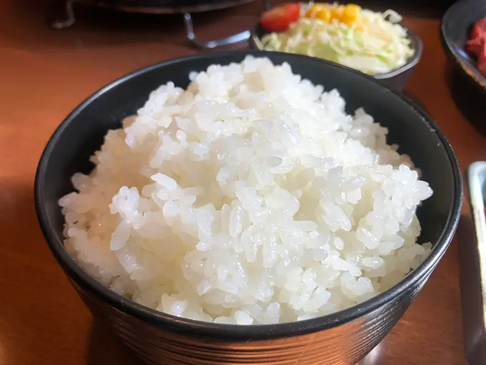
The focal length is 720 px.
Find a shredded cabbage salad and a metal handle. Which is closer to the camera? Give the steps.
Shredded cabbage salad: pixel (347, 41), depth ≈ 39.5 cm
Metal handle: pixel (214, 42), depth ≈ 44.5 cm
Compare the depths: 39.5 < 44.5
Answer: shredded cabbage salad
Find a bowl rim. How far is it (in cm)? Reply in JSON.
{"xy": [241, 329], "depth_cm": 22.8}
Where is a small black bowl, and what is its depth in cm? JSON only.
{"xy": [389, 77], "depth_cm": 36.4}
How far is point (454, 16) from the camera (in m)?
0.410
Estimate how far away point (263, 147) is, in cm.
27.0
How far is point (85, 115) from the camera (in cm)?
29.5
